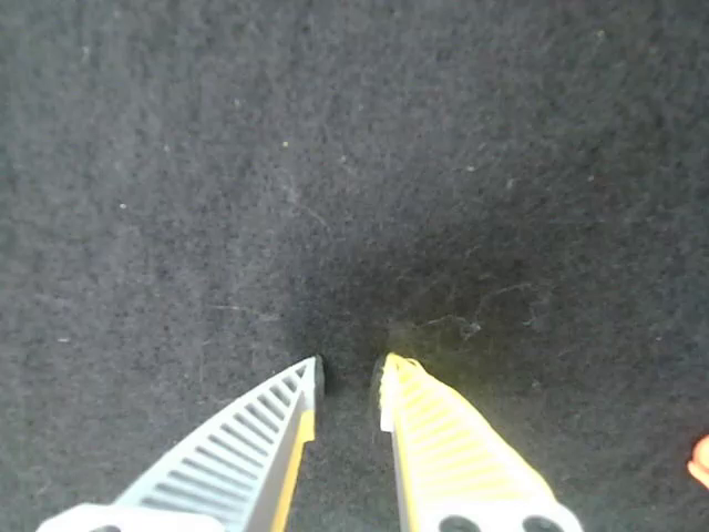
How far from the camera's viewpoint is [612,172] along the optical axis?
11.1 centimetres

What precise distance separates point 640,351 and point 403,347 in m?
0.06

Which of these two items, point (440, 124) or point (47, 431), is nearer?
point (440, 124)

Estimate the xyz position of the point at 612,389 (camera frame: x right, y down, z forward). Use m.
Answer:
(0.071, 0.034, 0.133)

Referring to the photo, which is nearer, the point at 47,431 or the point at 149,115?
the point at 149,115

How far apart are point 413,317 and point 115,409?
93 mm

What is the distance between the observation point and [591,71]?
0.10 m

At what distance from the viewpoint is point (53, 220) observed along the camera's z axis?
0.415 feet

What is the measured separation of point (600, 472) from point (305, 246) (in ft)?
0.35

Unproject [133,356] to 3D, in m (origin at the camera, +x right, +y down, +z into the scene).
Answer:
(-0.059, 0.027, 0.142)

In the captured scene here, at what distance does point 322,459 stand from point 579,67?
12.4 centimetres

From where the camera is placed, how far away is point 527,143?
0.359 ft

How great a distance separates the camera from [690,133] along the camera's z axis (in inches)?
4.19

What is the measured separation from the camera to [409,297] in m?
0.13

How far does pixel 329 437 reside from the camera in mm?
148

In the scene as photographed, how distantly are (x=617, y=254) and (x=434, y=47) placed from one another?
6.5 centimetres

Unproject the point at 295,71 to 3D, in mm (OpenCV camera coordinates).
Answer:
(-10, -40, 106)

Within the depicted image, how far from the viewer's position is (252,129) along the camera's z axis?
11.2cm

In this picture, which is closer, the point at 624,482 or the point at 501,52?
the point at 501,52

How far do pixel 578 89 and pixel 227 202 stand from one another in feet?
0.27

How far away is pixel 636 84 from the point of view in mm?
103
